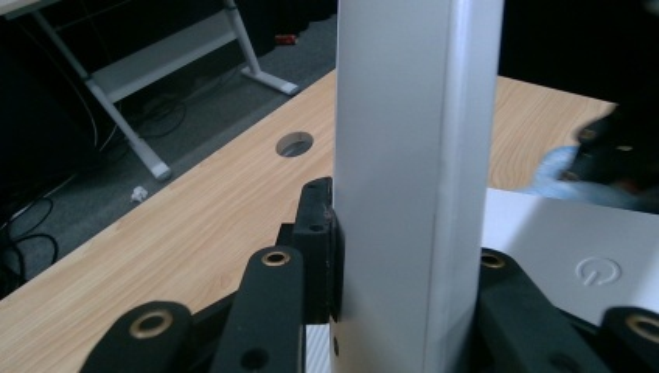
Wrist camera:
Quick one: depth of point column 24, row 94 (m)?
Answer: ~1.18 m
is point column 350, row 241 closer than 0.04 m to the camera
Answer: nope
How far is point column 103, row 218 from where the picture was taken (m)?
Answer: ~1.40 m
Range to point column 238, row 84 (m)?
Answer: ~1.95 m
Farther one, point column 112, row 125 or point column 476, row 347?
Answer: point column 112, row 125
